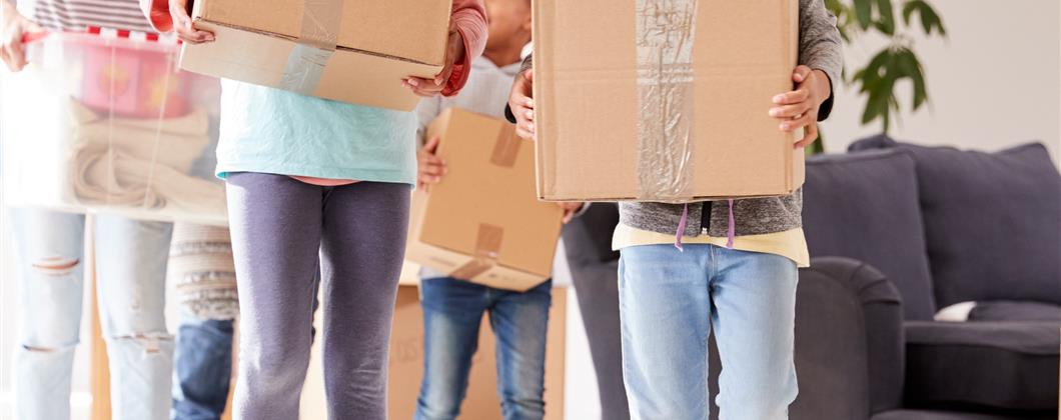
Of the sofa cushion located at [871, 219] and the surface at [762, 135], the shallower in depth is the surface at [762, 135].
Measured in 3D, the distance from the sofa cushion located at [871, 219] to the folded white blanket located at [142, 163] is 183 cm.
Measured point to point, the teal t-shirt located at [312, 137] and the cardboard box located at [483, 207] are 74 cm apart.
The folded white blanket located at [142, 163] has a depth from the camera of 323 cm.
